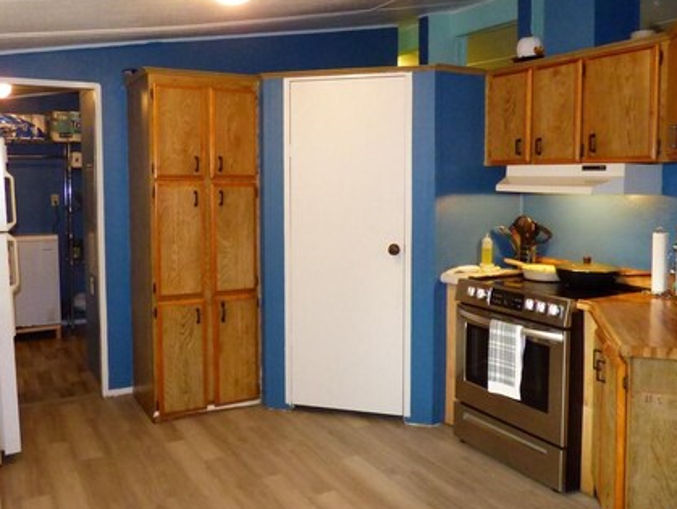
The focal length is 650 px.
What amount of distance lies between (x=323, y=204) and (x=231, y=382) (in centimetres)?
129

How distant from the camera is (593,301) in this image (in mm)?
3003

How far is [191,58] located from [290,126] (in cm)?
117

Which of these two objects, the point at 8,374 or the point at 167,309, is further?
the point at 167,309

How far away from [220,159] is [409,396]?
6.07 ft

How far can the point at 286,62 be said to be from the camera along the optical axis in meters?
4.97

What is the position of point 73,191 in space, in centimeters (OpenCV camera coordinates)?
(-263, -63, 630)

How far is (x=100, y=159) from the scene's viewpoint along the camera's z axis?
4.37 m

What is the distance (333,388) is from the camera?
4096mm

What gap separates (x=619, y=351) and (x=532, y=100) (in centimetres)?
176

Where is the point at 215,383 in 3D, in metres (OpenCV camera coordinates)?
(-0.78, 0.82, 4.14)

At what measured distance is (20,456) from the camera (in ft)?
11.3

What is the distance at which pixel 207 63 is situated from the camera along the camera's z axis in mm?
4667

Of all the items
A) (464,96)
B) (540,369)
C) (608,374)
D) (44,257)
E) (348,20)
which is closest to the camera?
(608,374)

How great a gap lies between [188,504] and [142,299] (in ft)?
5.08

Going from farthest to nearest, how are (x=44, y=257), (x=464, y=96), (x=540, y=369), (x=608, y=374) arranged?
(x=44, y=257), (x=464, y=96), (x=540, y=369), (x=608, y=374)

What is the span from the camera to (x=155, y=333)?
3.94 metres

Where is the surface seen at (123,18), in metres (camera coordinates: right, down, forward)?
(-1.19, -1.30, 3.47)

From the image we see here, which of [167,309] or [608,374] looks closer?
[608,374]

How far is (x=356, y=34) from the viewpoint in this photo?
17.0ft

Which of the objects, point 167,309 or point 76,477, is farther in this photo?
point 167,309

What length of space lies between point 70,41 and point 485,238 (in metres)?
2.90

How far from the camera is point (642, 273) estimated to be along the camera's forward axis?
11.4ft
